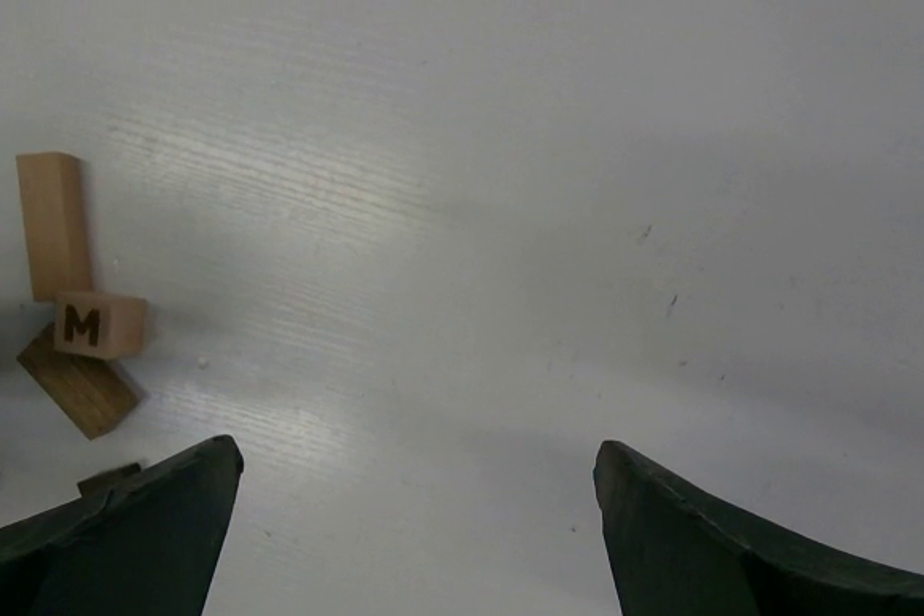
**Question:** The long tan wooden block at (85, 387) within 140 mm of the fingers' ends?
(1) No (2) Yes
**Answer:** (1)

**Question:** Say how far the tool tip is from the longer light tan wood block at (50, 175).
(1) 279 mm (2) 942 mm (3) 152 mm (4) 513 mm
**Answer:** (1)

